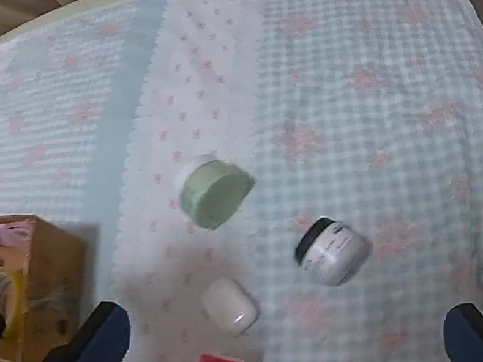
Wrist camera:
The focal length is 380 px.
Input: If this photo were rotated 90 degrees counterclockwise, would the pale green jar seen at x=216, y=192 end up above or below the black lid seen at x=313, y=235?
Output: below
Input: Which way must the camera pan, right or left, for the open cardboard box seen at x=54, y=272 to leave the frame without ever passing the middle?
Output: right
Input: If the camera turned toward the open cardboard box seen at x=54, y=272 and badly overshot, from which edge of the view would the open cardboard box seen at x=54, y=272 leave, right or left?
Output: right
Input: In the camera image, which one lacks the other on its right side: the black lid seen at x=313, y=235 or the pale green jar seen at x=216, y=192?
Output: the black lid
